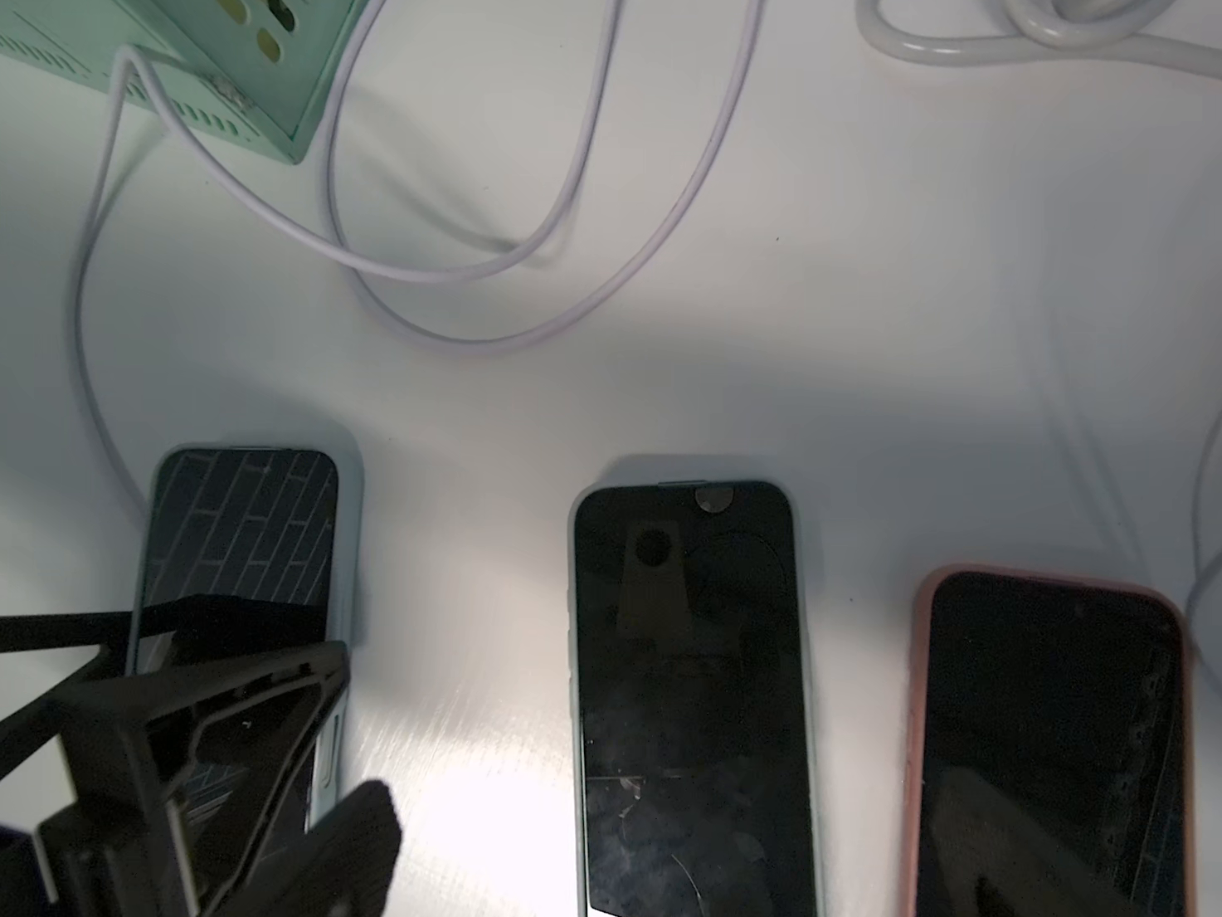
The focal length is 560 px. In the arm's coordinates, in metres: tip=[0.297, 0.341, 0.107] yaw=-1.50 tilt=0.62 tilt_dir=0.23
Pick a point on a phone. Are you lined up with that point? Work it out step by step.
Phone: at (691, 665)
Spot straight below the gripper: (681, 685)
Error right in the image ~ 0.003 m
Error up in the image ~ 0.006 m
Image right, in the arm's axes = (cos(yaw), sin(yaw)) = (cos(-1.50), sin(-1.50)) = (0.071, -0.997)
Image up, in the arm's axes = (-sin(yaw), cos(yaw)) = (0.997, 0.071)
Move = error right * image right + error up * image up = 0.003 * (0.071, -0.997) + 0.006 * (0.997, 0.071) = (0.006, -0.003) m
Target = tip + move = (0.297, 0.341) + (0.006, -0.003) = (0.303, 0.338) m
Distance to move = sqrt(0.006**2 + (-0.003)**2) = 0.007 m
Lined up (within 0.02 m)? 0.007 < 0.02, so yes
